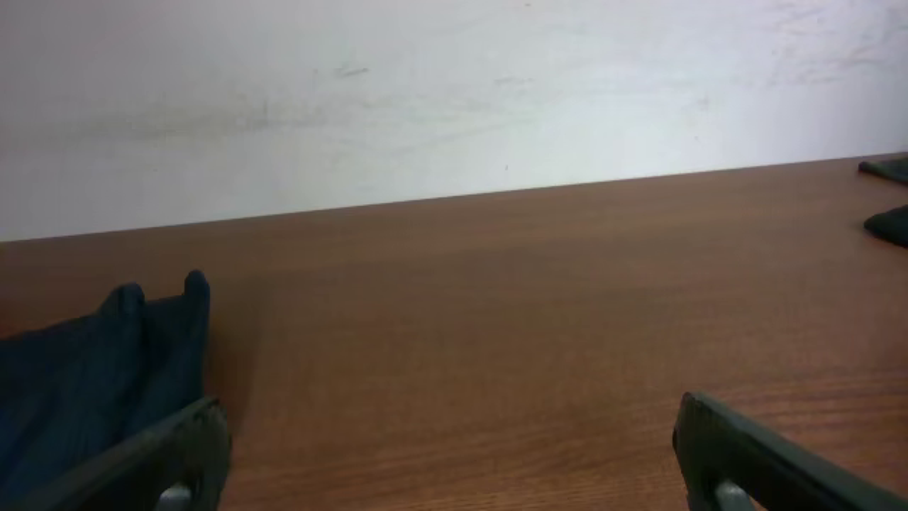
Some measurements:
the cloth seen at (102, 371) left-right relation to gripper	left
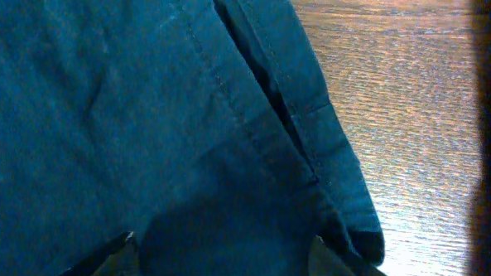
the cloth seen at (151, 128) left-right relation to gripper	left
